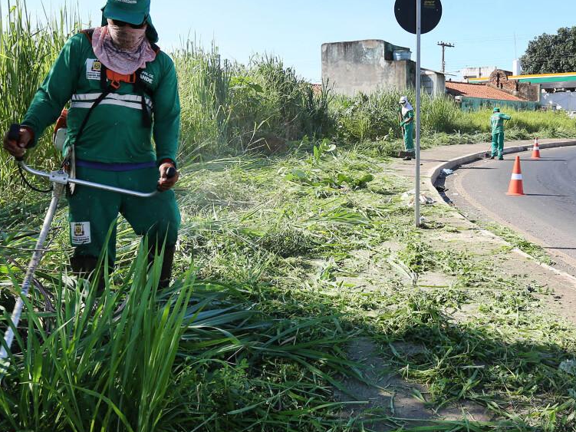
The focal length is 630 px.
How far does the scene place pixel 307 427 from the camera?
2583 millimetres

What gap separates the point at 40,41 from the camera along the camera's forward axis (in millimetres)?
6015

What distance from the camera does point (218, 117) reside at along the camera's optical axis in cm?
1061

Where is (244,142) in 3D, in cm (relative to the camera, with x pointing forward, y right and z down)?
(1151, -79, -134)

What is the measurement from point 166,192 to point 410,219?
436cm

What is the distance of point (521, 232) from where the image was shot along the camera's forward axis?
24.8ft

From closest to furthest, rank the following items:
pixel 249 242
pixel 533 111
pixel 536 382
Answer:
pixel 536 382
pixel 249 242
pixel 533 111

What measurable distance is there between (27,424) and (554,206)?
9.14 metres

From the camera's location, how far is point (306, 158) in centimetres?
1124

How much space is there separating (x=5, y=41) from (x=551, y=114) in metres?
32.1

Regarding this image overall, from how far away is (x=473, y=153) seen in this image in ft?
59.4

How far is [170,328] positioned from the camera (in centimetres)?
214

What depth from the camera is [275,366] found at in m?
2.99

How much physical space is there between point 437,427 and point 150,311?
131 cm

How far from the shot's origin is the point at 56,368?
206 cm

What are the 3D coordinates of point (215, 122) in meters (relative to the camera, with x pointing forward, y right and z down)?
(10.15, -1.16, -1.50)

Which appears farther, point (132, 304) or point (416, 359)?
point (416, 359)

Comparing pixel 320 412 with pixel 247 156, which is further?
pixel 247 156

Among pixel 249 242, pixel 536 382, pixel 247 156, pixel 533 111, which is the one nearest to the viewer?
pixel 536 382

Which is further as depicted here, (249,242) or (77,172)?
(249,242)

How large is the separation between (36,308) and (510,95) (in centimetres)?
6244

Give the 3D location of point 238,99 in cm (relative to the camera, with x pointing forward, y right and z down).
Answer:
(1160, -91, -214)

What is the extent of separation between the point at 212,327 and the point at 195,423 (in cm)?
57
